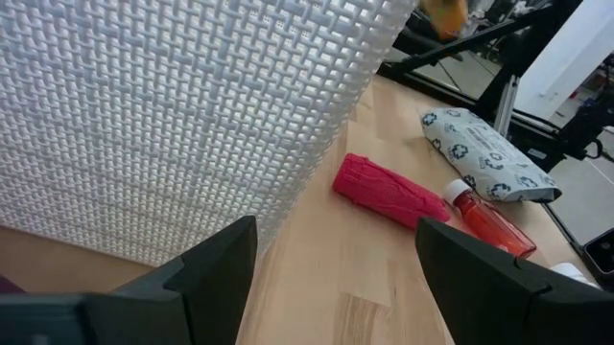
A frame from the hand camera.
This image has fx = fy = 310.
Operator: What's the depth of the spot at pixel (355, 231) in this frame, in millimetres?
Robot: 279 mm
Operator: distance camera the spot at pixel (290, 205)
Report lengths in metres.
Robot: 0.165 m
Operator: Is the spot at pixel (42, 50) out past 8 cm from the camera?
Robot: yep
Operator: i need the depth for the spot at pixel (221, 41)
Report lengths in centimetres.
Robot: 11.2 cm
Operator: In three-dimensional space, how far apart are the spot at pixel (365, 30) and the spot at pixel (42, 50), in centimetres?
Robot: 12.3 cm
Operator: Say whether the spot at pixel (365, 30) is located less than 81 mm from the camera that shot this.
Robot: nope
